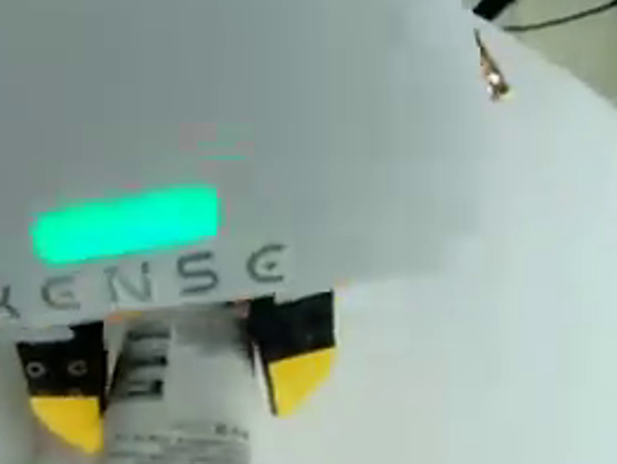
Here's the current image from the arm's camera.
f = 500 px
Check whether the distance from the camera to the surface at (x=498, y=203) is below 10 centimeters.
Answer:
no
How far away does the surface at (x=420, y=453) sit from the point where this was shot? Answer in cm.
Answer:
21.1 centimeters
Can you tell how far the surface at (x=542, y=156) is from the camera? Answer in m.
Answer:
0.324 meters
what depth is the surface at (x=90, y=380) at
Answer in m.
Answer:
0.118 meters
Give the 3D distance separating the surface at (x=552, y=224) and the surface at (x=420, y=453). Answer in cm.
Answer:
17.7 centimeters
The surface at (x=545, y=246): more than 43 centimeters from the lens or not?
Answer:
no
